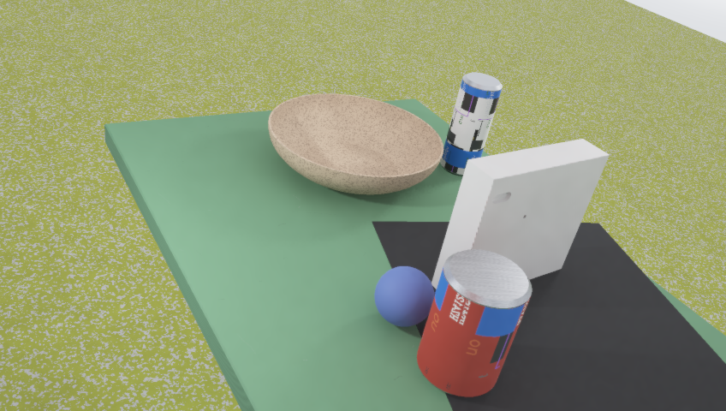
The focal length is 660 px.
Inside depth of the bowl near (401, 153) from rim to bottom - 5.2cm
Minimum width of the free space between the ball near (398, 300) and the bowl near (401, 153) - 14.6cm
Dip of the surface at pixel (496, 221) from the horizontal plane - 90 degrees
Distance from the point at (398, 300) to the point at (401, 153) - 34.6cm
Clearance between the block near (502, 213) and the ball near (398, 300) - 3.7cm
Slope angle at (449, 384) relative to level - 90 degrees
